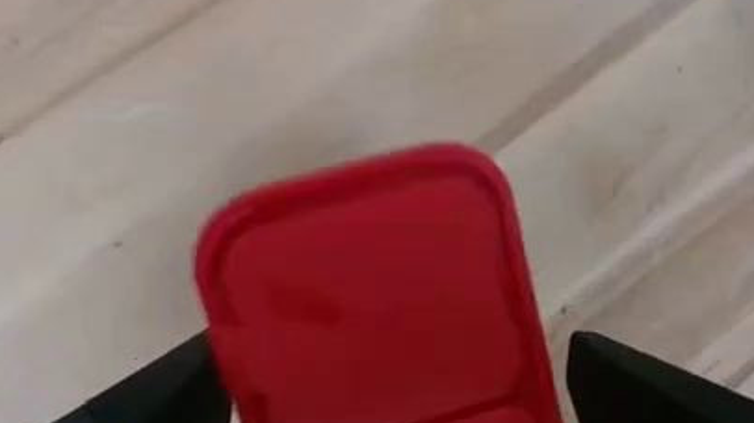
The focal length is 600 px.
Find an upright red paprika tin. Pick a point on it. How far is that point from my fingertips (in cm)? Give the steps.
Where the fingertips would meet: at (407, 356), depth ≈ 10.9 cm
Upright red paprika tin: at (383, 360), depth ≈ 8.1 cm
Forward = object depth - fingertip depth = 8.1 - 10.9 = -2.8 cm
Right of the fingertips ≈ -0.6 cm
Down from the fingertips ≈ -0.4 cm
Distance = √(forward² + right² + down²) = √((-2.8)² + (-0.6)² + (-0.4)²) = 2.9 cm
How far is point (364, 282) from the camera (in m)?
0.08
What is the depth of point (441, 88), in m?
0.16
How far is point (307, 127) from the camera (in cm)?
16.1
